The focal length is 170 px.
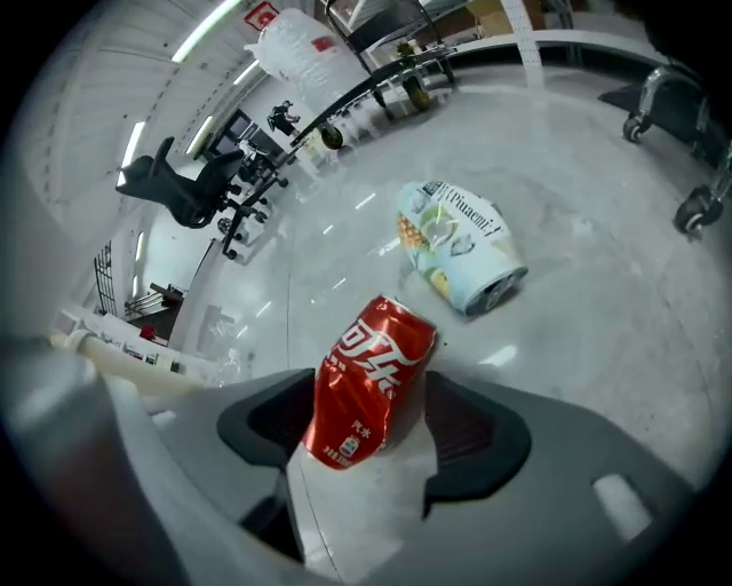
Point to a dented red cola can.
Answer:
(372,383)

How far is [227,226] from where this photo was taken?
285.7 cm

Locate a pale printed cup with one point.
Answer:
[463,246]

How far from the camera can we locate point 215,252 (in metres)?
3.810

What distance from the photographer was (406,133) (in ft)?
1.225

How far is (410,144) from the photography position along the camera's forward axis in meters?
0.329

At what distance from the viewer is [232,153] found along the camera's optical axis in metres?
0.685

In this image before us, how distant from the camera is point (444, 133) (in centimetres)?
28.1

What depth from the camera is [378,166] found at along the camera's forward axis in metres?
0.359

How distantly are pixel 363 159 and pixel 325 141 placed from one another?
38.7 cm

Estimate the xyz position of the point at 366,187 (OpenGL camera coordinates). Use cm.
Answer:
(-1.1, 21.8, -34.1)

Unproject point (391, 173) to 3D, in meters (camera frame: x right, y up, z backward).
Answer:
(0.040, 0.231, -0.309)

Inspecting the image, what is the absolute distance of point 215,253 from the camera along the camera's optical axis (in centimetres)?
379.3
